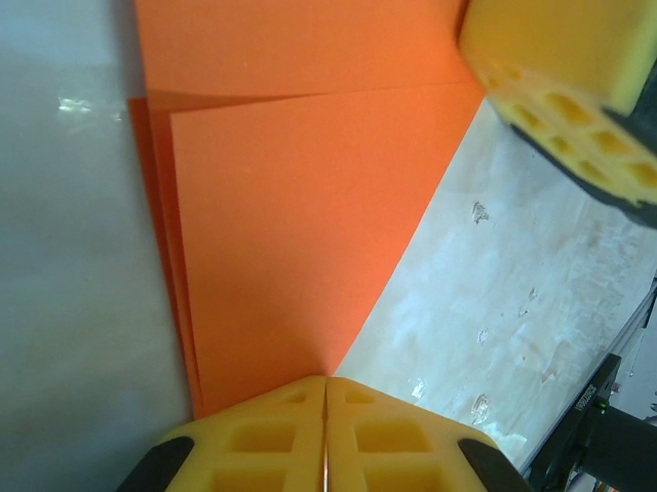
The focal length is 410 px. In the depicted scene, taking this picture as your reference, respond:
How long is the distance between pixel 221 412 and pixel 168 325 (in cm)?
2.1

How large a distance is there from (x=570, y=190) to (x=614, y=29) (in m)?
0.132

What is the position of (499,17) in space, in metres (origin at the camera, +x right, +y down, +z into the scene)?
(0.036, -0.046, 0.080)

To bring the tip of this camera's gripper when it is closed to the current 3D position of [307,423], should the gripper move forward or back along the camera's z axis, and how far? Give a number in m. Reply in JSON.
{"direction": "back", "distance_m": 0.025}

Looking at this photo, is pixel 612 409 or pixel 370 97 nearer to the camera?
pixel 370 97

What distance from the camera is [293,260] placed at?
76 millimetres

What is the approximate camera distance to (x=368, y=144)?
82 mm

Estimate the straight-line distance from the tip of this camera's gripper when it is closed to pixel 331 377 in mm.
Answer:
8

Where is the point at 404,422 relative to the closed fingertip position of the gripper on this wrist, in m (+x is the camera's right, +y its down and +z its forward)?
(0.014, -0.004, -0.024)

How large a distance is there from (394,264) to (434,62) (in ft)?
0.155

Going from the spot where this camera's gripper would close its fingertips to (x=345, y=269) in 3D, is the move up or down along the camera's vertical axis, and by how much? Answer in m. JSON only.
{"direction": "up", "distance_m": 0.030}

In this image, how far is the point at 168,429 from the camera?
6.9cm

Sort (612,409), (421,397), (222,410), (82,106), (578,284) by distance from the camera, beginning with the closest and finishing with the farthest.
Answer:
(82,106) < (222,410) < (421,397) < (578,284) < (612,409)

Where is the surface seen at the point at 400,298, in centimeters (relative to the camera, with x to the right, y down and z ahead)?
(2.1, 1.3, 10.8)

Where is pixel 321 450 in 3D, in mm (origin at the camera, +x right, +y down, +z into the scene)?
(0, 31, 62)

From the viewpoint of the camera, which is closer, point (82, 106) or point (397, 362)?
point (82, 106)

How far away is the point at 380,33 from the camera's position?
75 mm

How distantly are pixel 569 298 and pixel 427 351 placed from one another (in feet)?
0.501

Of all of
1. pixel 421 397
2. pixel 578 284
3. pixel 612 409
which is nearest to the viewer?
pixel 421 397

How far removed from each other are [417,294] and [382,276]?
0.020 meters

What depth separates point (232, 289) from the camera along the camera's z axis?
69 mm

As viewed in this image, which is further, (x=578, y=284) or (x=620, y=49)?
(x=578, y=284)

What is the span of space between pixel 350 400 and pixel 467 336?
0.081 meters

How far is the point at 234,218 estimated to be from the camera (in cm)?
6.5

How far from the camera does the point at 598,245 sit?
247mm

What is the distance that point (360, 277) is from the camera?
0.092m

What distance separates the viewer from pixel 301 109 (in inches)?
2.70
